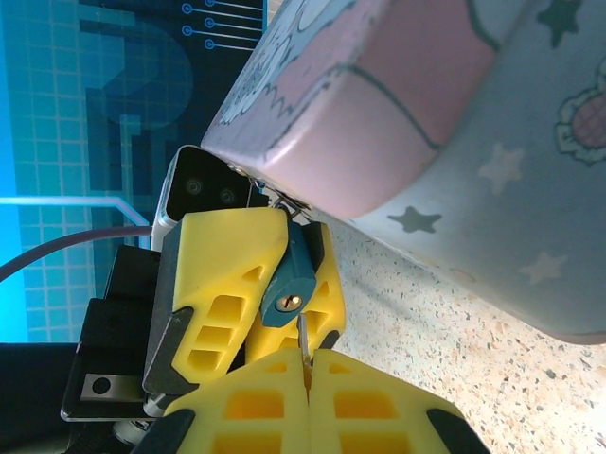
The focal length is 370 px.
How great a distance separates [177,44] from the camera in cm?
65.7

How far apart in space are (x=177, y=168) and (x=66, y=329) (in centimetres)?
65.3

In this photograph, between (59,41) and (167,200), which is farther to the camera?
(59,41)

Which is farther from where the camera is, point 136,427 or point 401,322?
point 401,322

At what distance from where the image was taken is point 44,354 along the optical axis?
18.7 cm

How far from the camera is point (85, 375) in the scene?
5.42 inches

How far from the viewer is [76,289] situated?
26.30 inches

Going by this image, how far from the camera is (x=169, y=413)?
0.063 m

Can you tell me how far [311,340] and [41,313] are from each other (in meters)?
0.719

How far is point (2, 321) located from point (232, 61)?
0.619 metres

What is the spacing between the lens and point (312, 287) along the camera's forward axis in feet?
0.354

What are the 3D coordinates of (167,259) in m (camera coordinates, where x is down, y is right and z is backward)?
(0.010, -0.049, -0.132)

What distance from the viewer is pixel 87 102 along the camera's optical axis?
0.627 meters

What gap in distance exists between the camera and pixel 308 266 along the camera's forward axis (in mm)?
109

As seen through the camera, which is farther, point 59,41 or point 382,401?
point 59,41

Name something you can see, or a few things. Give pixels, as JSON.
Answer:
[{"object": "tin", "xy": [454, 142]}]

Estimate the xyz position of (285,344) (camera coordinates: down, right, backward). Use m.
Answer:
(0.039, -0.006, -0.127)
